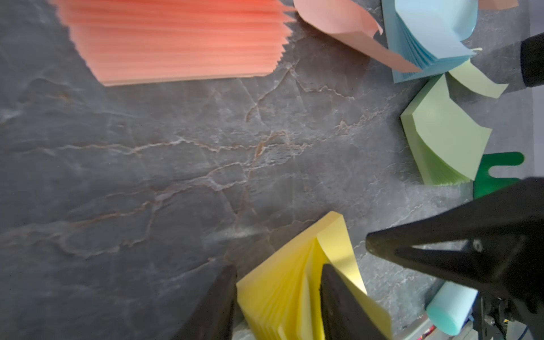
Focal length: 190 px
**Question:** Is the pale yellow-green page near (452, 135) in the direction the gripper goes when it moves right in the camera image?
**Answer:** yes

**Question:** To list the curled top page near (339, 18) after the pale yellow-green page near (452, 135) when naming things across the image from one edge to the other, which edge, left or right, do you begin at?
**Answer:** right

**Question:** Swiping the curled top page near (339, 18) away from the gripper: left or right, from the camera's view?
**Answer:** right

